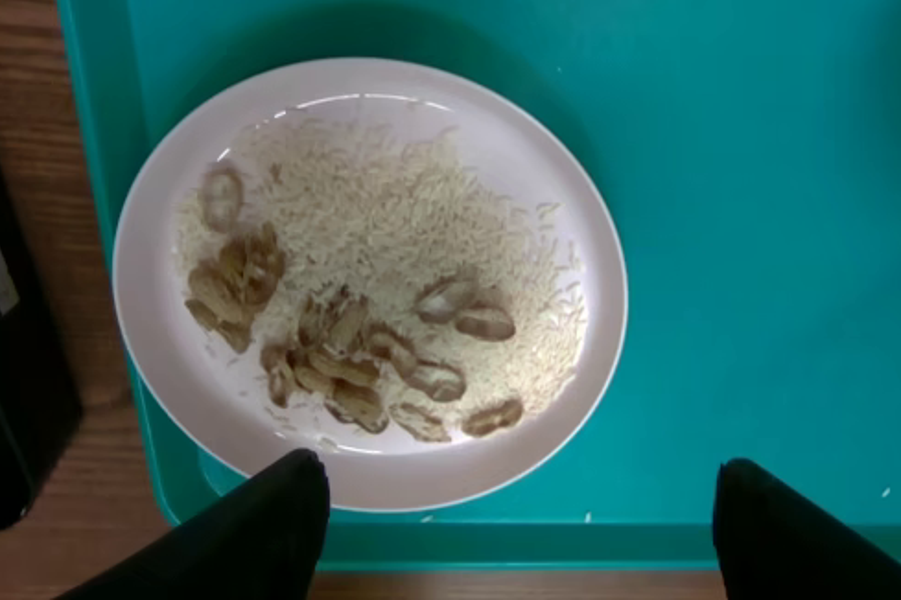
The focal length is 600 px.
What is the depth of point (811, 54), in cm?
21.7
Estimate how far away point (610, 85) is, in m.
0.22
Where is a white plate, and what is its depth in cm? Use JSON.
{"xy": [404, 473], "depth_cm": 26.3}
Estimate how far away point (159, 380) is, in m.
0.23
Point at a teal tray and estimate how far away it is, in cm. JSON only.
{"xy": [826, 142], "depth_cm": 23.0}
